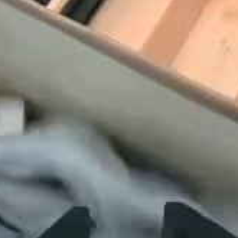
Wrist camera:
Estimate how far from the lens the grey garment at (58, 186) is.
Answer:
23.4 centimeters
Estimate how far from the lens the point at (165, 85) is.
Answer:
17.1 centimeters
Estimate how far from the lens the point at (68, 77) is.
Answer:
21.3 centimeters
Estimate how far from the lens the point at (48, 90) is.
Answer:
24.0 centimeters
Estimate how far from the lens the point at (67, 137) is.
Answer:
23.1 centimeters
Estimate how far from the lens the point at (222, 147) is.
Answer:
18.9 centimeters
